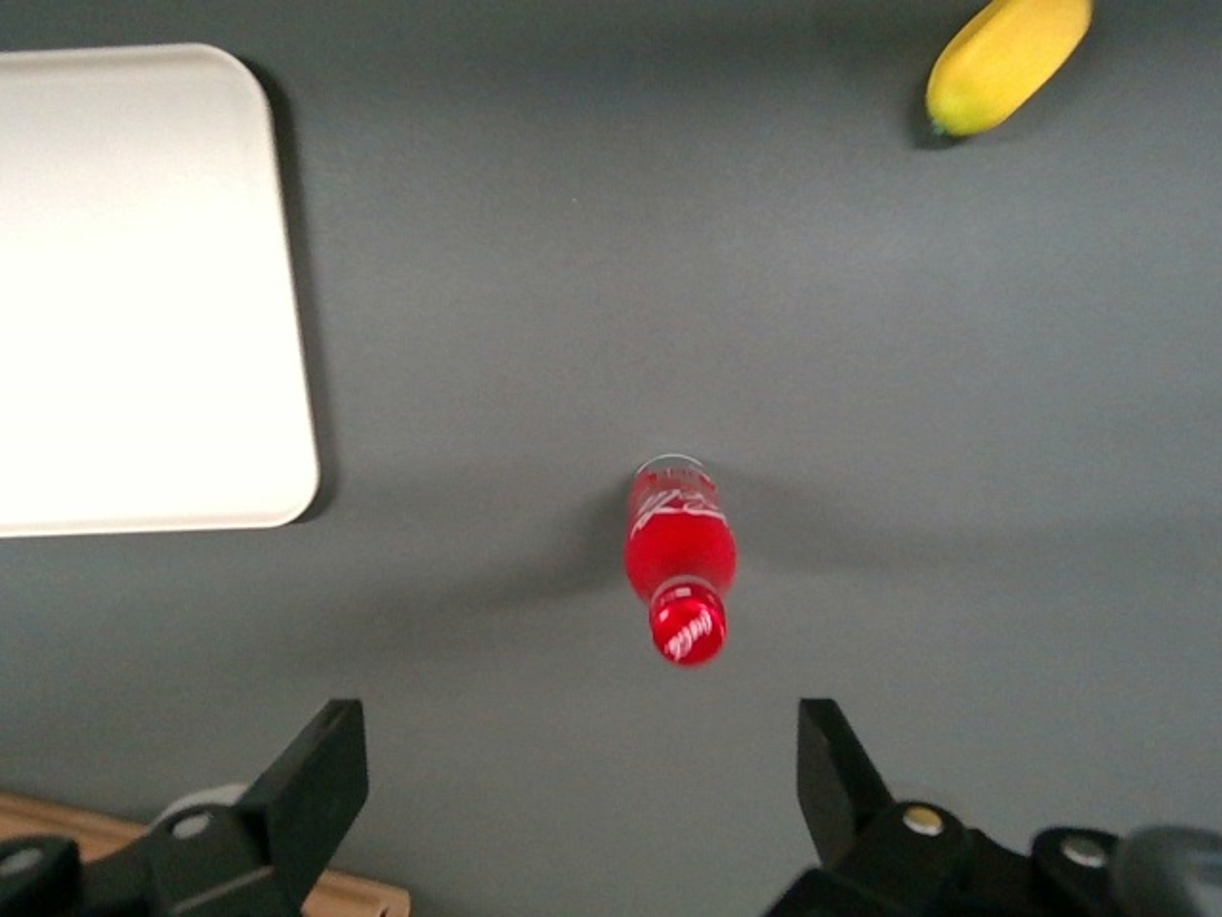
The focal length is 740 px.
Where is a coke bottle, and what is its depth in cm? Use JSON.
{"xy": [680, 554], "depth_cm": 29.7}
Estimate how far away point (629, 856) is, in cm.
48.3
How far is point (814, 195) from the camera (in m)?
0.39
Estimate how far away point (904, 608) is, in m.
0.44
